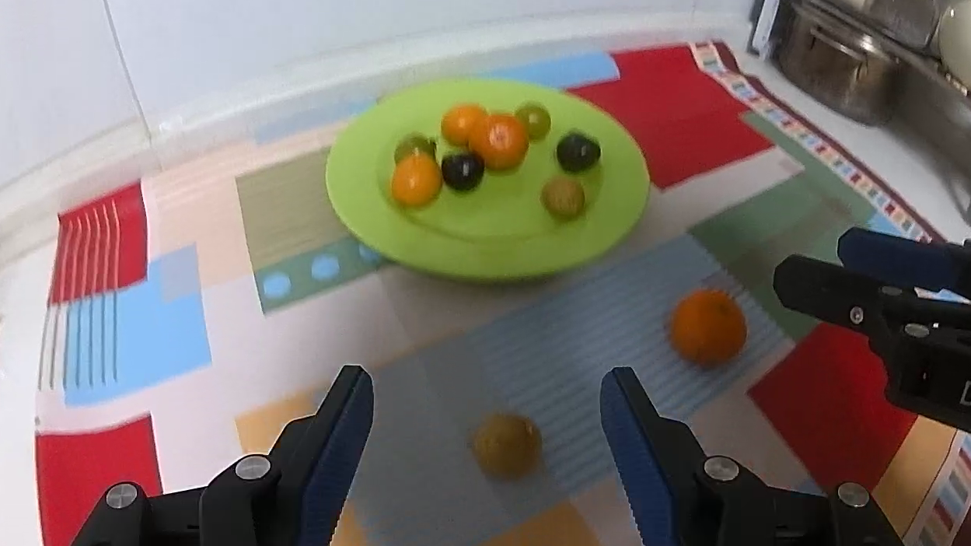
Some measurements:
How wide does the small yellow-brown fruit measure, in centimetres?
2.9 centimeters
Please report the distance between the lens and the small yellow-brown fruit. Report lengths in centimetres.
18.1 centimeters
